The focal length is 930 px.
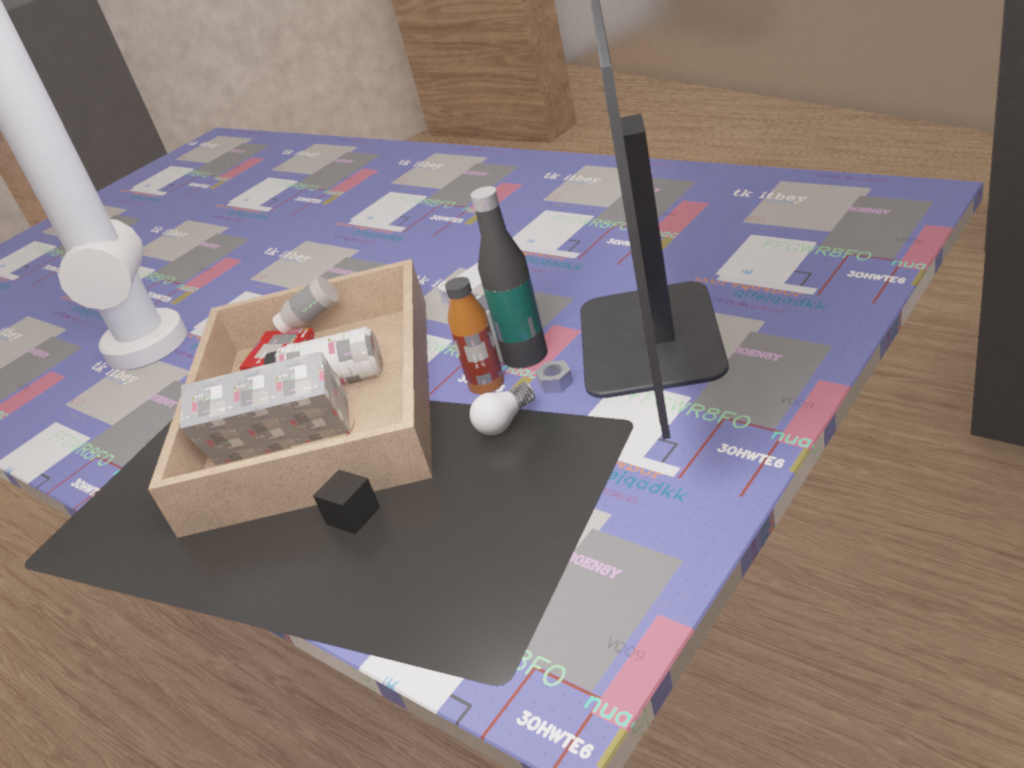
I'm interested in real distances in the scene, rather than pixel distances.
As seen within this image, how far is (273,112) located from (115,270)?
9.439 ft

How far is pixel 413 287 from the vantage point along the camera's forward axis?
1.27 m

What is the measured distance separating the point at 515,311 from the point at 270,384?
303mm

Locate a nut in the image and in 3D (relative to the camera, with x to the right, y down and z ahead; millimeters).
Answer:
(554, 377), at (51, -8, 1111)

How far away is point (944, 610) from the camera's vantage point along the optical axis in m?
1.70

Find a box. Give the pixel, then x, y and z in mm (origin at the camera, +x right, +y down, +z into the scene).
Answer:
(265, 409), at (-283, 29, 1064)

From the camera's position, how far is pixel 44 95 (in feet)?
4.02

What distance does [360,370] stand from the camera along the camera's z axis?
1.19m

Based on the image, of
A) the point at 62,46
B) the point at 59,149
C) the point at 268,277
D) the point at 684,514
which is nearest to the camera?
the point at 684,514

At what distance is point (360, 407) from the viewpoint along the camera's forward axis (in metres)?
1.18

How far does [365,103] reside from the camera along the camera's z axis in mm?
4221

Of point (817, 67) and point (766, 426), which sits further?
point (817, 67)

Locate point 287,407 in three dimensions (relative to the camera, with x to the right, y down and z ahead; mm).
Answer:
(-258, 27, 1068)

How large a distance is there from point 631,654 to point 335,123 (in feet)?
12.34

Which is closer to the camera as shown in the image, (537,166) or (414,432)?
(414,432)

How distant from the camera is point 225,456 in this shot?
3.713 feet

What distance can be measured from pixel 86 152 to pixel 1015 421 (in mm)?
3032

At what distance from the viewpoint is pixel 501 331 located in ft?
3.78

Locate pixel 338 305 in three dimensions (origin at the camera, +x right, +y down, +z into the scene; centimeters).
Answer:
(-25.2, -11.4, 134.6)
